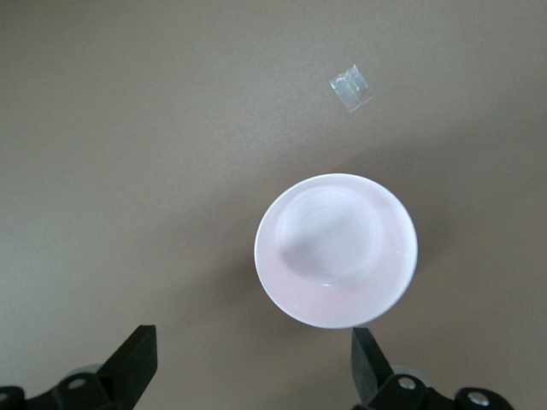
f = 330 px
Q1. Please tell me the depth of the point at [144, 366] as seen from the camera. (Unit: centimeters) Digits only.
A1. 13.6

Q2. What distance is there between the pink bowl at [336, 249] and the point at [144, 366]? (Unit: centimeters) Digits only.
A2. 18.9

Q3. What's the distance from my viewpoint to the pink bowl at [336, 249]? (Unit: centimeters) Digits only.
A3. 28.9

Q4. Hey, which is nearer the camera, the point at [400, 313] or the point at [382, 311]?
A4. point at [382, 311]

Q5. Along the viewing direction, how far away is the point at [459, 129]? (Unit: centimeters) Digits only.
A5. 27.0

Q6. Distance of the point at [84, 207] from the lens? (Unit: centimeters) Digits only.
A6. 29.1

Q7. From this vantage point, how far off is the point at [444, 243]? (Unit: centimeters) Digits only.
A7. 28.6

